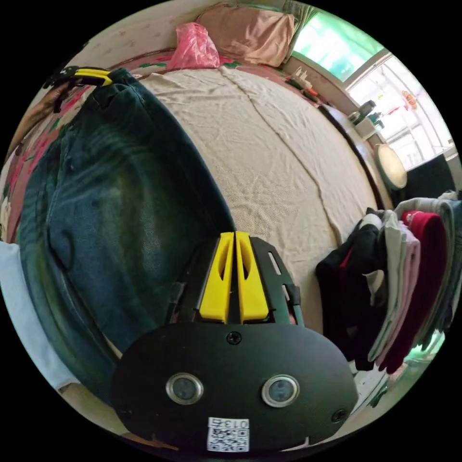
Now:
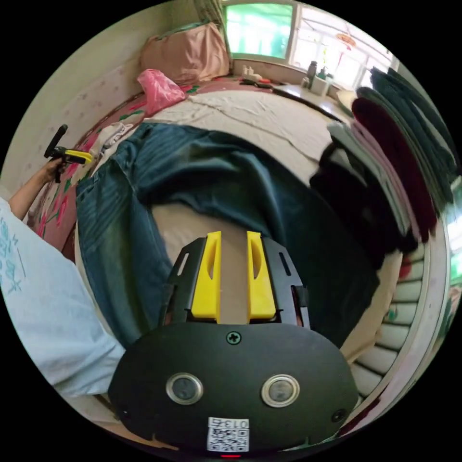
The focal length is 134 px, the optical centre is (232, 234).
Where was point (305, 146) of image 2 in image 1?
[331, 200]
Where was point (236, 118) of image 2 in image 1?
[267, 119]
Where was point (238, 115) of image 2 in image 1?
[270, 116]
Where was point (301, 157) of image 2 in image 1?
[321, 216]
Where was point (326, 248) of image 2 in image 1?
hidden
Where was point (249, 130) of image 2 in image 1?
[276, 145]
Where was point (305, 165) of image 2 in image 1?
[321, 230]
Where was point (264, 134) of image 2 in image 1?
[292, 162]
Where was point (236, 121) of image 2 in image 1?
[264, 124]
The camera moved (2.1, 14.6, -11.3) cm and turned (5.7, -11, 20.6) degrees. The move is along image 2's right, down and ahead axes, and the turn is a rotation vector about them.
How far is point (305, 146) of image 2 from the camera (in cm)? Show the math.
In image 1: (331, 200)
Lens distortion: too large to triangulate
Estimated depth ≈ 37.7 cm
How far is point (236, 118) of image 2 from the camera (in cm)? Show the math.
In image 1: (267, 119)
Lens distortion: too large to triangulate
Estimated depth ≈ 41.7 cm
